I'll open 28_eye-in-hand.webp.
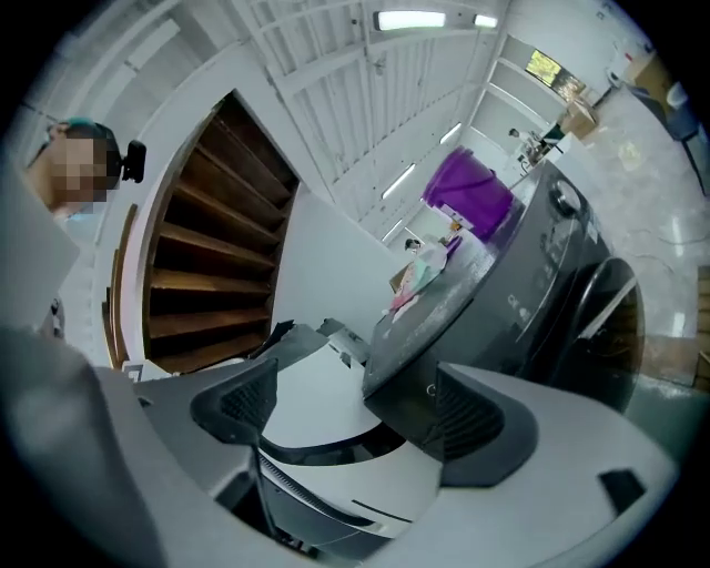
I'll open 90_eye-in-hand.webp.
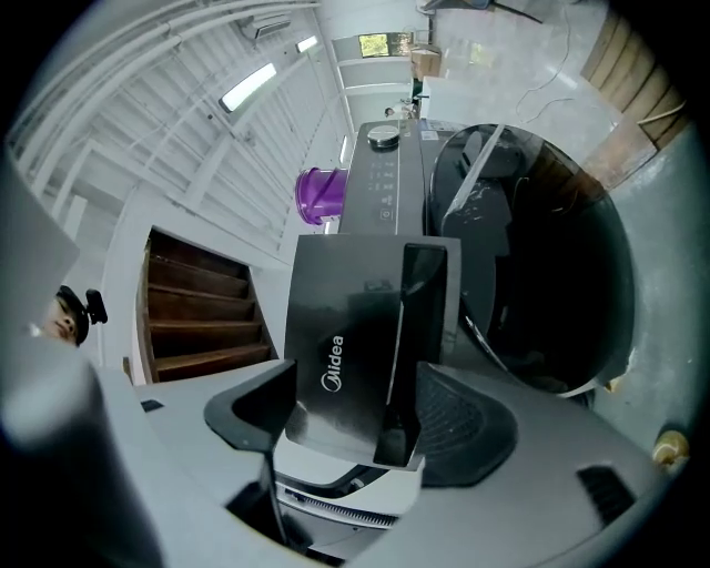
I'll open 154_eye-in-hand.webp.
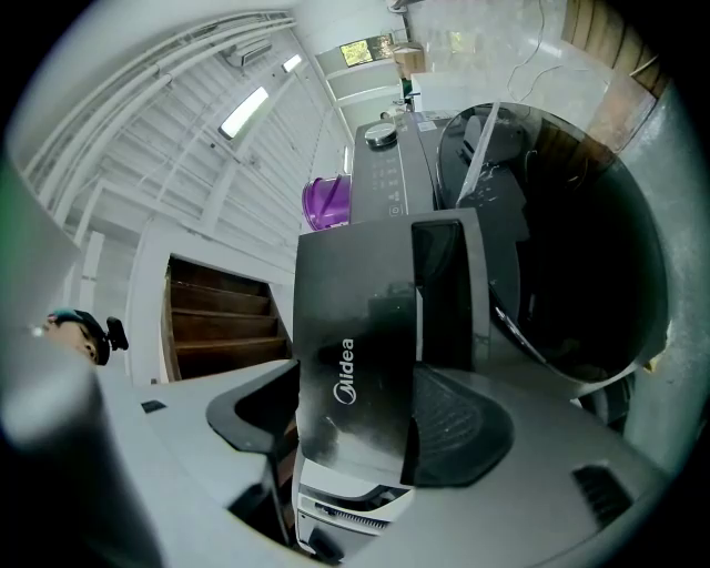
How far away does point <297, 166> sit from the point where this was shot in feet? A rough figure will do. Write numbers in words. Nine feet.
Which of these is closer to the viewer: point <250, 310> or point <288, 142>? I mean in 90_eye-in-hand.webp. Point <250, 310>.
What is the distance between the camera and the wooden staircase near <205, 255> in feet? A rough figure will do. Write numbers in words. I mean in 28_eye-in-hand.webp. Three feet.
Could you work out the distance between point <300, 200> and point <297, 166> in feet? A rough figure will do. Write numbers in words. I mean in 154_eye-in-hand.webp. Two feet.
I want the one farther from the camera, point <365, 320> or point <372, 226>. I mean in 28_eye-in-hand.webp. Point <372, 226>.
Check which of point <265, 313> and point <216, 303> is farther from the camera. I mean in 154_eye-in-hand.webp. Point <265, 313>.
